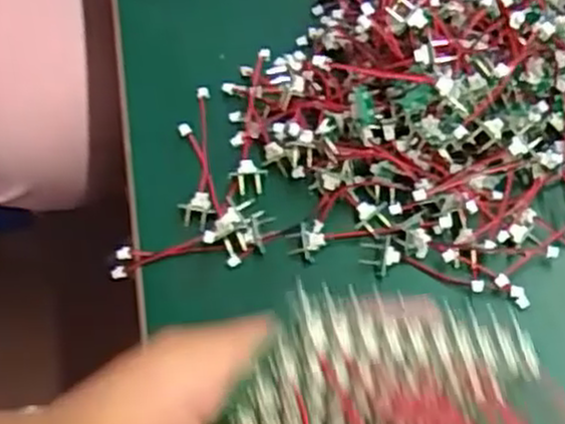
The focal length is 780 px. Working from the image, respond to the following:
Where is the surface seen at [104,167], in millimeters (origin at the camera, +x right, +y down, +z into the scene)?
(-118, -30, 557)

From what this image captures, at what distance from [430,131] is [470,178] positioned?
27 millimetres

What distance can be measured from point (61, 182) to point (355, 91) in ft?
1.02

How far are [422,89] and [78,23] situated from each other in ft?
1.20

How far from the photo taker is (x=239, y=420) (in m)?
0.24

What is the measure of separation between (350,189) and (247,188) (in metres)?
0.04

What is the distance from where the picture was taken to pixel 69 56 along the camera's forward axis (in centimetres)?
58.2

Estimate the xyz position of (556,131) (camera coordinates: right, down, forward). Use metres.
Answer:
(0.114, -0.034, 0.311)

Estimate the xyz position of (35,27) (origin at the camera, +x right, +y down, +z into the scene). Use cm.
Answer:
(-17.2, -13.2, 58.7)

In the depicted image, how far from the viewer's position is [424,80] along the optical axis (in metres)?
0.30

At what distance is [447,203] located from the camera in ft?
1.02

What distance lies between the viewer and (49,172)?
0.56 m

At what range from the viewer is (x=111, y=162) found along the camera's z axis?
1.806ft

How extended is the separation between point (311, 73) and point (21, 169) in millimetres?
292

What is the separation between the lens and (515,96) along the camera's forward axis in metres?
0.30

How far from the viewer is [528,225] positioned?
1.001ft

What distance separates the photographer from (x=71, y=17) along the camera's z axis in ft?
1.93
